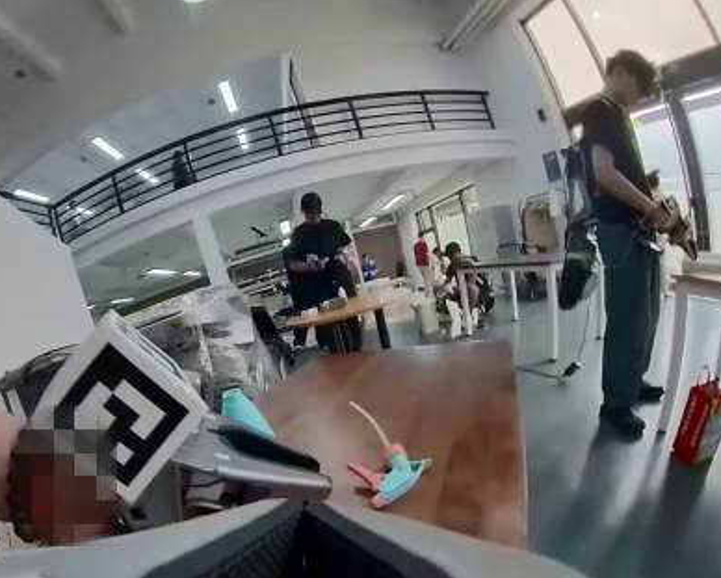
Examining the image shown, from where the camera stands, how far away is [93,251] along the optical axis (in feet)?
9.784

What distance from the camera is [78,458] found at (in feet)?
0.229

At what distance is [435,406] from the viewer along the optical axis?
0.450 meters

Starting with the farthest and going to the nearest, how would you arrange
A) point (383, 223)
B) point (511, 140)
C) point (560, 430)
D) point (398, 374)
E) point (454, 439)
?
point (383, 223) → point (511, 140) → point (560, 430) → point (398, 374) → point (454, 439)

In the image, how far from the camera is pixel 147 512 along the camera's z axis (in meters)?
0.089

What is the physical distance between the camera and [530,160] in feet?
14.584

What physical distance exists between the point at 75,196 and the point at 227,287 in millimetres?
4500

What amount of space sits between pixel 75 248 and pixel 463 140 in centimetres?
604.5

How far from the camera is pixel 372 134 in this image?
4.285 meters

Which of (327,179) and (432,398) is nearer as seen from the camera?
(432,398)

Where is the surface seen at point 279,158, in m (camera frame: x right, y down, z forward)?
(-1.022, -1.795, 3.694)

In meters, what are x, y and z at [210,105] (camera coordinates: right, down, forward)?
(-2.295, -3.217, 4.096)

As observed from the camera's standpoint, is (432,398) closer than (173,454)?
No

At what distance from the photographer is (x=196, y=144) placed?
11.899 ft

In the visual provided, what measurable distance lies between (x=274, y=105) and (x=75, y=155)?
3.479m

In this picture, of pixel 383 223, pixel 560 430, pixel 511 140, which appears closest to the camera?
pixel 560 430

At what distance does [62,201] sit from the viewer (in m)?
2.879

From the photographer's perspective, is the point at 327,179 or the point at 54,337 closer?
the point at 54,337

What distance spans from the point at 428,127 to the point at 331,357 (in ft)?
15.815

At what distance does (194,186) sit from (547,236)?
5151 mm

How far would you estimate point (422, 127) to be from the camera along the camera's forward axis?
452.0 cm

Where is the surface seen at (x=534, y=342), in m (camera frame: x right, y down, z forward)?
(1.612, 0.424, 2.452)

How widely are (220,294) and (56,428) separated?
0.810m
